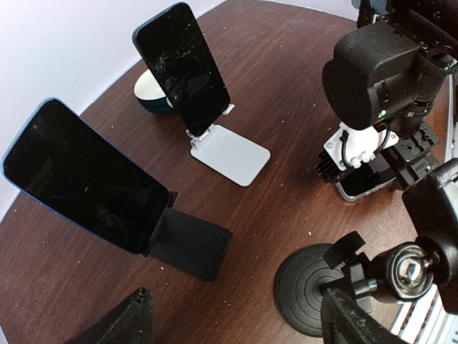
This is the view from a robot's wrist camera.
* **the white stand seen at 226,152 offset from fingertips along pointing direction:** 27.4 cm
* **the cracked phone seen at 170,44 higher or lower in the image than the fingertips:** higher
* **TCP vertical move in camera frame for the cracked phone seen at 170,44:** up
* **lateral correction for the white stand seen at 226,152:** left
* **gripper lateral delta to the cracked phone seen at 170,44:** 6.5 cm left
